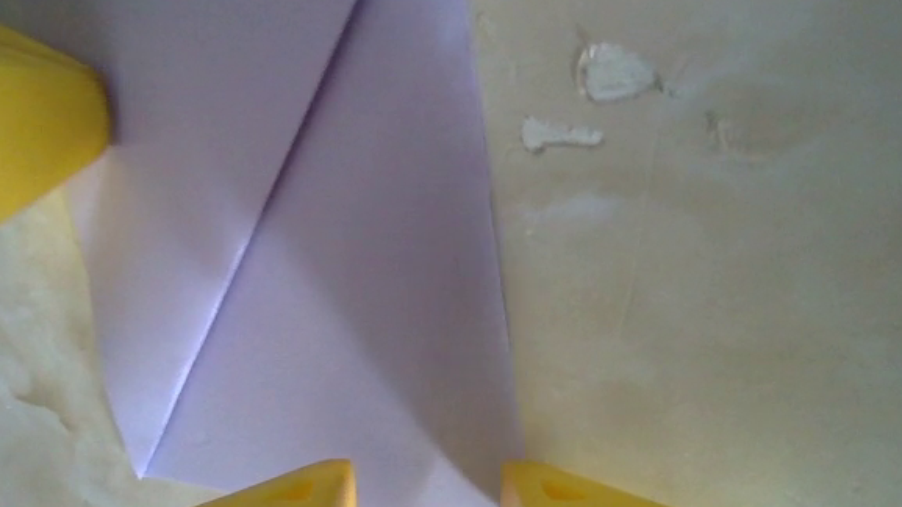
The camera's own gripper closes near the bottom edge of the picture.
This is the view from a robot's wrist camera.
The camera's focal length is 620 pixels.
Query: In the photo, does the thin pale lilac paper sheet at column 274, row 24 appear to the left of the hand?
(A) No
(B) Yes
Result: (B)
Query: Quick check: fingertips to the thin pale lilac paper sheet, along the approach axis, how far?
(A) 2 cm
(B) 3 cm
Result: (B)
